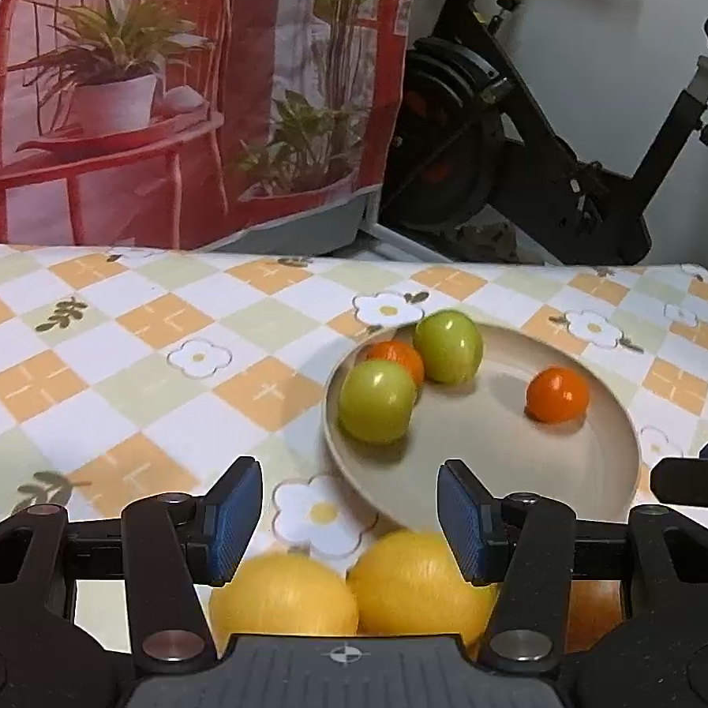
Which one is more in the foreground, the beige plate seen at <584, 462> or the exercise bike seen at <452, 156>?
beige plate
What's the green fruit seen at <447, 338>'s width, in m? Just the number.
0.041
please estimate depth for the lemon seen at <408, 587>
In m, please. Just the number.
0.226
